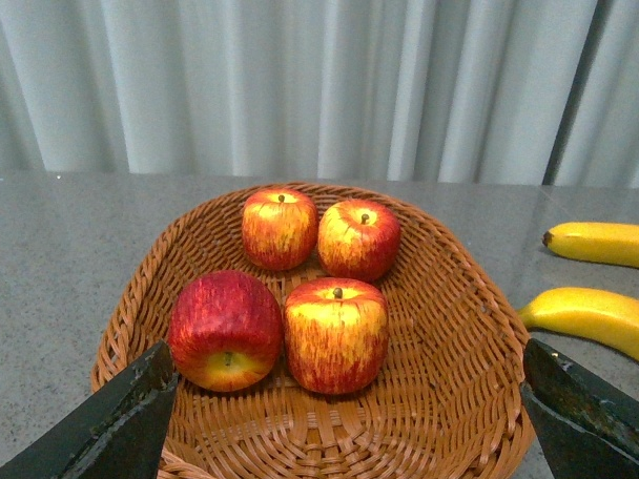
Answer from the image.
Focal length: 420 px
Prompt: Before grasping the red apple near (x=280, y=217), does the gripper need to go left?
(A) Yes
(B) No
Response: (A) Yes

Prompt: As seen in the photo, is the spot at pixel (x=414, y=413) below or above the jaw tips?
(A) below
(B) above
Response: (A) below

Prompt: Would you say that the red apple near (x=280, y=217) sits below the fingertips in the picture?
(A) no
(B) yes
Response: (A) no

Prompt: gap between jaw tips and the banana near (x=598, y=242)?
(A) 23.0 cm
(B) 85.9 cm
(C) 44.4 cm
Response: (C) 44.4 cm

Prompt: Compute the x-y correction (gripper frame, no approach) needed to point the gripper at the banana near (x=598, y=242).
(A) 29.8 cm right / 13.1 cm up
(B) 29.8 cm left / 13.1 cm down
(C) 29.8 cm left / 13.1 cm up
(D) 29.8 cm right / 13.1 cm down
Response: (D) 29.8 cm right / 13.1 cm down

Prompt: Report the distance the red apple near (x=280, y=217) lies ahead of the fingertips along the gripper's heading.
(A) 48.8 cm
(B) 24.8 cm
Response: (B) 24.8 cm

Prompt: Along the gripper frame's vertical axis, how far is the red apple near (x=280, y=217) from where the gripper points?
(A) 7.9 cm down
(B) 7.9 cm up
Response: (A) 7.9 cm down

